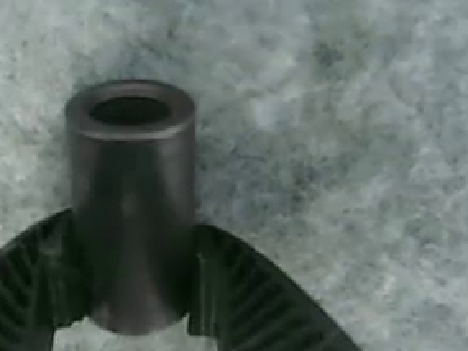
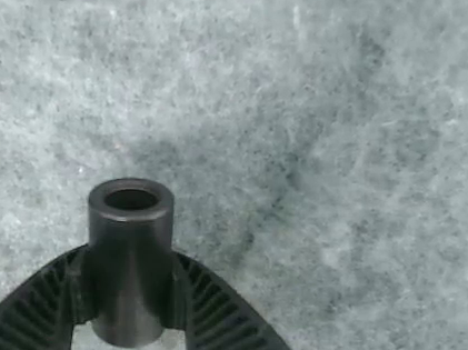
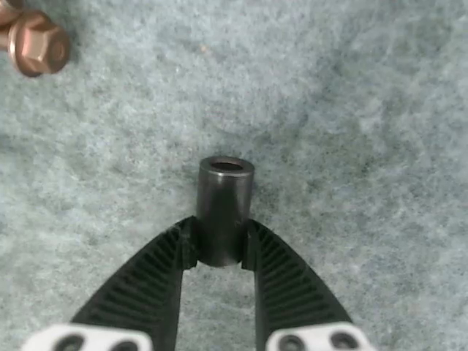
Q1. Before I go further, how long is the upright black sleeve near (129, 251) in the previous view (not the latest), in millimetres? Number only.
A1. 40

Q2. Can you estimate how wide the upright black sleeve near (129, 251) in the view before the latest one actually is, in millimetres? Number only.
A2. 19

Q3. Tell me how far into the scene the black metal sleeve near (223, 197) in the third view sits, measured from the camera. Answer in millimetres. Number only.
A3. 107

